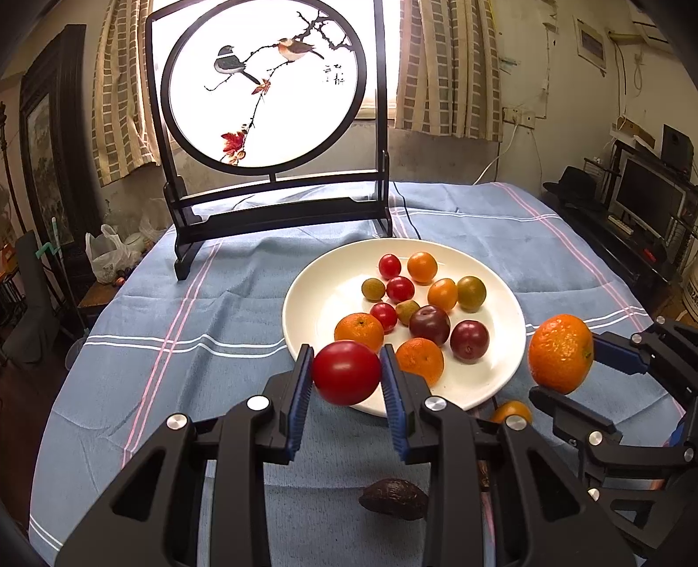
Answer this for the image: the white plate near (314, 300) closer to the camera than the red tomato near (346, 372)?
No.
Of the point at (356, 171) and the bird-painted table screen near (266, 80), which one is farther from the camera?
The point at (356, 171).
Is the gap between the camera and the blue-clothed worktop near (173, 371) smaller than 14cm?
No.
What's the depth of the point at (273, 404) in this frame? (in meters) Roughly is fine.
About 0.08m.
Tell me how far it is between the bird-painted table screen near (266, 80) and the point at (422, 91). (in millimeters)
About 691mm.
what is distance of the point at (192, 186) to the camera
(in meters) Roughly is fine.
About 1.03m.
